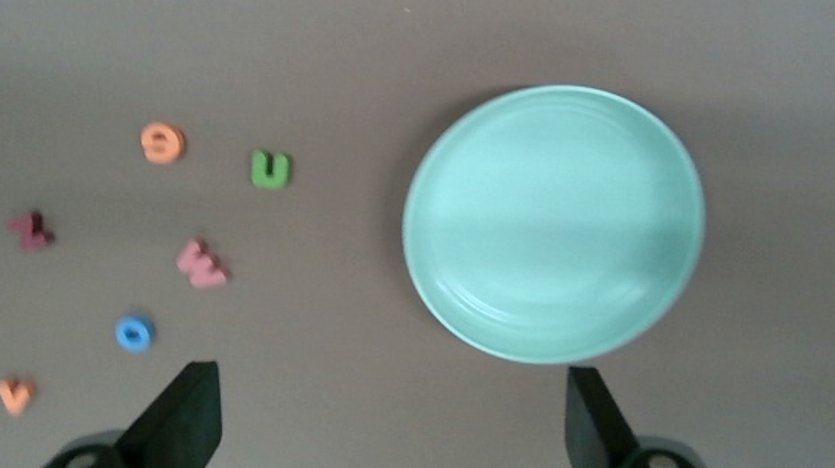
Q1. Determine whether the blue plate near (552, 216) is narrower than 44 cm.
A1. Yes.

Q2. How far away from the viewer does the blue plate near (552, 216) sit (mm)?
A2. 411

